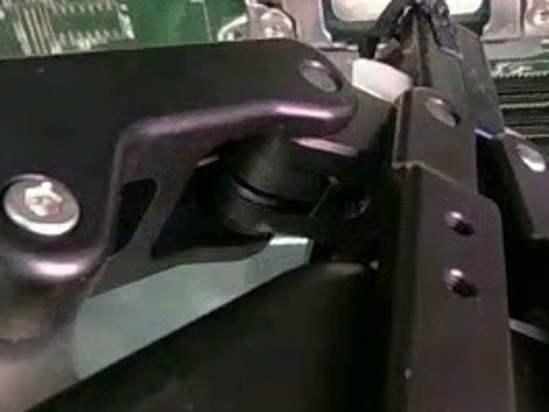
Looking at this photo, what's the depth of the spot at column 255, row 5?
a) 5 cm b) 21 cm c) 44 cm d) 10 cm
b
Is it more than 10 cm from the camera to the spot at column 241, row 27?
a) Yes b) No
a
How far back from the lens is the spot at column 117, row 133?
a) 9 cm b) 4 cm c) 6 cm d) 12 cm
a
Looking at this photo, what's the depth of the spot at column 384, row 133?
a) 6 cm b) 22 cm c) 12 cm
c
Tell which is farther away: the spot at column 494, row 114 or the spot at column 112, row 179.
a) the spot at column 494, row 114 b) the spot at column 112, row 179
a
